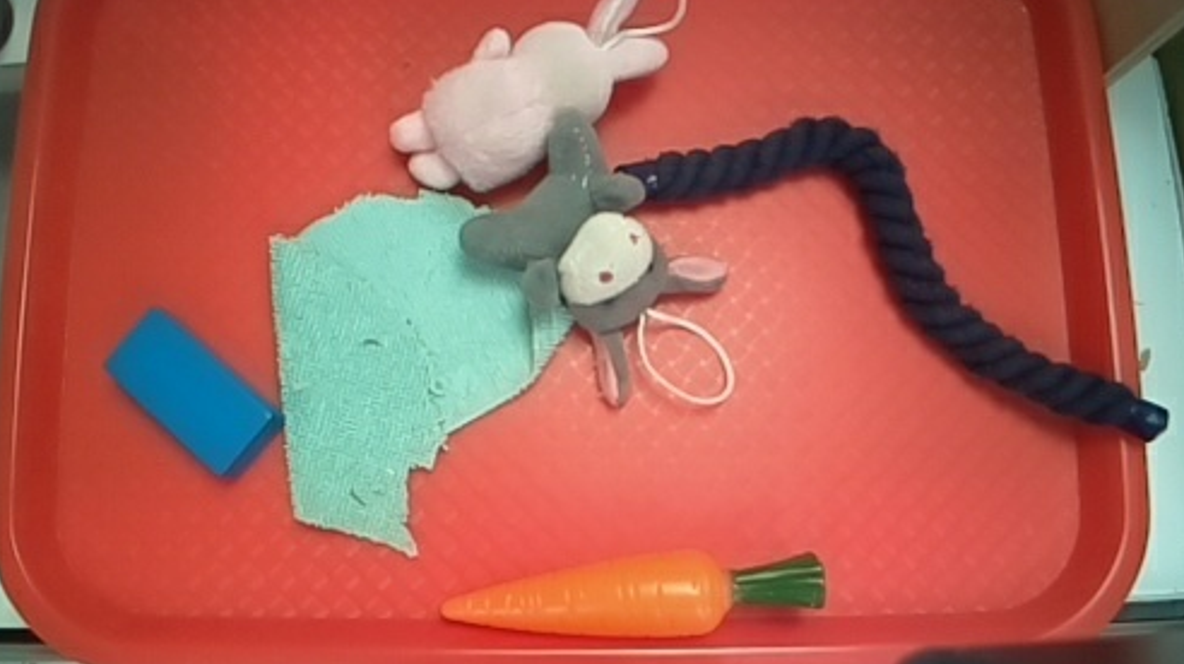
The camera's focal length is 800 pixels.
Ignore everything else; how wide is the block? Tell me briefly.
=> The block has a width of 3.0 cm.
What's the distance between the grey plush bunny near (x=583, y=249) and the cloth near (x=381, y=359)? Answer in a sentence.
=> The cloth lies at a distance from the grey plush bunny near (x=583, y=249) of about 8.1 cm.
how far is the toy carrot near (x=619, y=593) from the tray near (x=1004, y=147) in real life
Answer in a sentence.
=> The tray and the toy carrot sit about 22.3 cm from each other.
